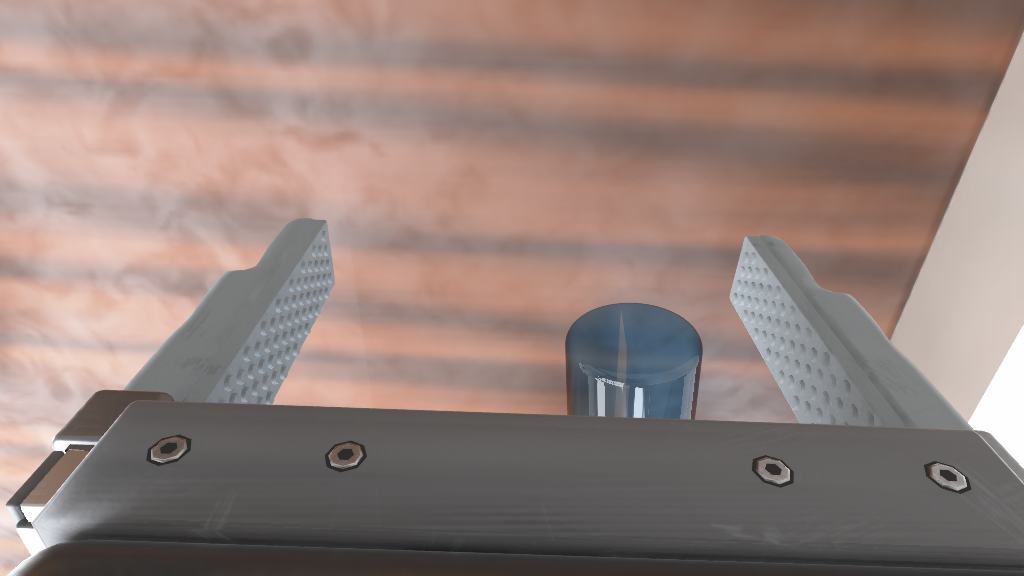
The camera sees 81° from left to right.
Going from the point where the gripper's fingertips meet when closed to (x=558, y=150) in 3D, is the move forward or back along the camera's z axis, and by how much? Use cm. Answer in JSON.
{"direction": "forward", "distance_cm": 11.4}

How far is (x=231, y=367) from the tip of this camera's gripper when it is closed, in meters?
0.083

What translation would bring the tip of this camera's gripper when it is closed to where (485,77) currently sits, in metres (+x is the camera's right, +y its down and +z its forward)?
(-0.018, -0.084, 0.098)

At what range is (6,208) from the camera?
300mm

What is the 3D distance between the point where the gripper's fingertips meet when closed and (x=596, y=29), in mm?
136

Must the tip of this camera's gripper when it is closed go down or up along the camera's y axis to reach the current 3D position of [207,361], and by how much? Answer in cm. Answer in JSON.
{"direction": "down", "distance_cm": 2.1}

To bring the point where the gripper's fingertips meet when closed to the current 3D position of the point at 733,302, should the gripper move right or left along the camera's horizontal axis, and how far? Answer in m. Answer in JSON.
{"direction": "right", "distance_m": 0.054}

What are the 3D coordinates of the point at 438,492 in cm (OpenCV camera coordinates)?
(-0.8, 2.3, 6.6)

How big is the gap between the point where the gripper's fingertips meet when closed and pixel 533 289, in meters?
0.154

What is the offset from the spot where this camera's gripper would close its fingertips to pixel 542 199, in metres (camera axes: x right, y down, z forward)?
(0.009, -0.035, 0.127)

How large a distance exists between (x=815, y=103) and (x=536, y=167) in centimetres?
12.6

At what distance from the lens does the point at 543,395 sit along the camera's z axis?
35.5 centimetres

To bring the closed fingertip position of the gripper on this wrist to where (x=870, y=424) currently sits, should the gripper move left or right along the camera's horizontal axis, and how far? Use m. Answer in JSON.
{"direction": "right", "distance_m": 0.054}

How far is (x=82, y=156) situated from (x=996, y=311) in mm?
737

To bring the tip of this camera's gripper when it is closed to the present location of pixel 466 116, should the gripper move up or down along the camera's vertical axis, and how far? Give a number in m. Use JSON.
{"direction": "up", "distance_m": 0.070}

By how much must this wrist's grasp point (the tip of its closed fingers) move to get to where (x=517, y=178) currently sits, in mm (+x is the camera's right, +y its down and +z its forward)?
(-4, -45, 122)

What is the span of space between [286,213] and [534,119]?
0.431 ft

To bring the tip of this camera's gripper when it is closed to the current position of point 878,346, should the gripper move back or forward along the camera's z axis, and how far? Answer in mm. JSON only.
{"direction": "back", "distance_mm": 48}

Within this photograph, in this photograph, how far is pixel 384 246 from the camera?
0.306 m

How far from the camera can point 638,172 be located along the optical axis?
28.3 cm
